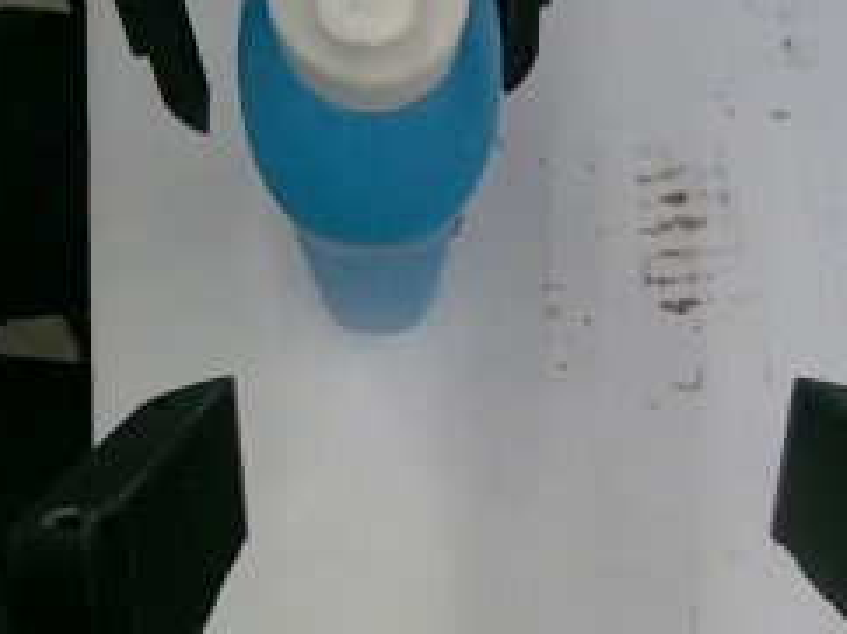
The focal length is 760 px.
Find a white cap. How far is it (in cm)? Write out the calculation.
Position in the image: (365, 15)
Edges: (278, 36), (460, 36)
Size in pixels = 460 − 278 = 182 px
True size ≈ 3.0 cm
Depth = focal length × true size ÷ size in pixels = 760 × 3.0 ÷ 182 = 12.5 cm
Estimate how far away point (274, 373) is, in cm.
30.4
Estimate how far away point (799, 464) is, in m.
0.10
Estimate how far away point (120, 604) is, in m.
0.07
